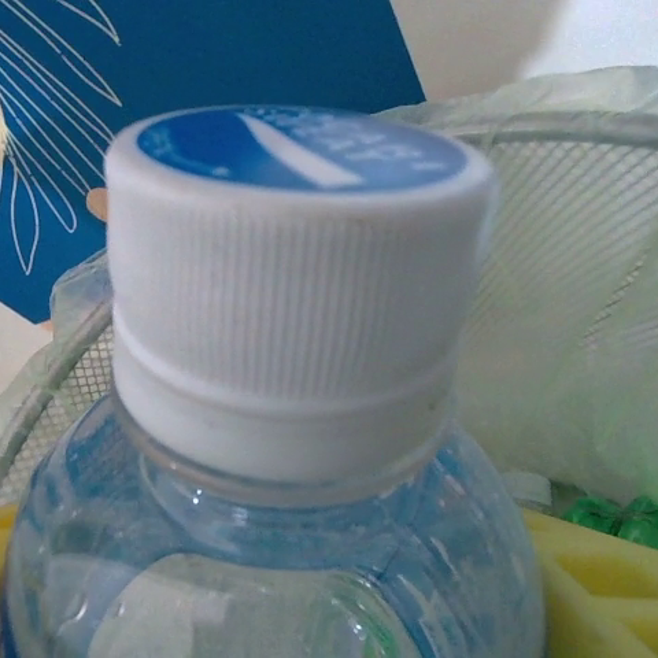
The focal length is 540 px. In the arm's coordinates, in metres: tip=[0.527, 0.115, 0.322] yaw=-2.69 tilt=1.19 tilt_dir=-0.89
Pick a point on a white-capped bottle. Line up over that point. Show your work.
White-capped bottle: pixel (288, 343)
Spot straight below the gripper: (265, 521)
Gap right in the picture ≈ 0.027 m
Gap up in the picture ≈ 0.003 m
Picture right, in the arm's axes = (cos(yaw), sin(yaw)) = (cos(-2.69), sin(-2.69)) = (-0.900, -0.436)
Picture up, in the arm's axes = (-sin(yaw), cos(yaw)) = (0.436, -0.900)
Move = gap right × picture right + gap up × picture up = 0.027 × (-0.900, -0.436) + 0.003 × (0.436, -0.900) = (-0.023, -0.014) m
Target = tip + move = (0.527, 0.115) + (-0.023, -0.014) = (0.504, 0.101) m
Length of the move = √((-0.023)² + (-0.014)²) = 0.027 m
Lined up before the move (within 0.02 m)? 0.027 ≥ 0.02, so no
